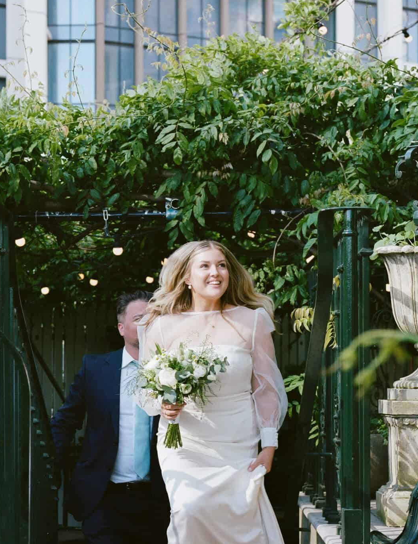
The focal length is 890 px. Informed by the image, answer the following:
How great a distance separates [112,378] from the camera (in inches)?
211

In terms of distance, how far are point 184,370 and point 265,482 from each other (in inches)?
149

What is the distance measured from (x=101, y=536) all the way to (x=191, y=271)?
5.44 ft

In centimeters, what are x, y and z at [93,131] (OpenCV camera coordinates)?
(-85, -104, 657)

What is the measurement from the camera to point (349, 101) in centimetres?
643

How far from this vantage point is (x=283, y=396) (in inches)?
184

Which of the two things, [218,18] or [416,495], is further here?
[218,18]

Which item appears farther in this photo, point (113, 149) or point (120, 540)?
point (113, 149)

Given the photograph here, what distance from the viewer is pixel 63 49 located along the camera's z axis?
73.4 ft

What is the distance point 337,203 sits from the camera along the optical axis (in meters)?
6.28

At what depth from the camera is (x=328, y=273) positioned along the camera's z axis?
4.72m

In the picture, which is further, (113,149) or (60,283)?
(60,283)

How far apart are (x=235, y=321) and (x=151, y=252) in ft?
11.6

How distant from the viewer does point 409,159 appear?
13.2ft

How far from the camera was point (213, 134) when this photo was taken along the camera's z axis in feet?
20.3

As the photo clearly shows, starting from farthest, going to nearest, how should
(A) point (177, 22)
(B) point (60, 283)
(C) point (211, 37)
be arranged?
(A) point (177, 22) > (B) point (60, 283) > (C) point (211, 37)

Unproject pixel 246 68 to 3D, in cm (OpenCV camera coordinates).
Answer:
(29, -158, 693)

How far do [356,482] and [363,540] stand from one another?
0.78 feet

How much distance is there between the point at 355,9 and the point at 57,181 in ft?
62.2

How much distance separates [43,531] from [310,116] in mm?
3425

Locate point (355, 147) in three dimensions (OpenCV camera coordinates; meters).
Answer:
(1.05, -0.90, 6.42)

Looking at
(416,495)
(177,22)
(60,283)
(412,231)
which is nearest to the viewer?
(416,495)

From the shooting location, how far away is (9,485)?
357 cm
